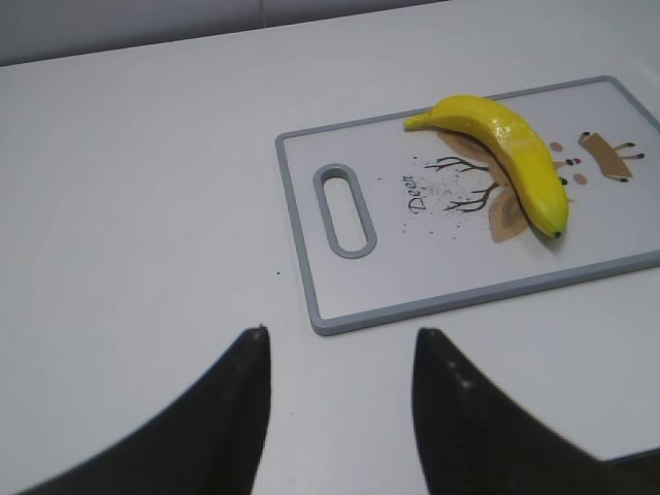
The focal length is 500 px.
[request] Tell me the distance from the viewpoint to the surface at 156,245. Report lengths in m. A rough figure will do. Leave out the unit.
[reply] 0.44
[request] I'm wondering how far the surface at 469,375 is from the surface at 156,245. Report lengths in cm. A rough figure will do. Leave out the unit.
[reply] 38
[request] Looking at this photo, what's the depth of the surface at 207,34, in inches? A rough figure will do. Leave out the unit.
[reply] 27
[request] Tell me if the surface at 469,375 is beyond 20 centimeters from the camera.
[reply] no
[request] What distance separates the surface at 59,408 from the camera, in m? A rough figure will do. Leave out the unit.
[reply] 0.35
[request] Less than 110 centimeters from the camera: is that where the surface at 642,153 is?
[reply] yes
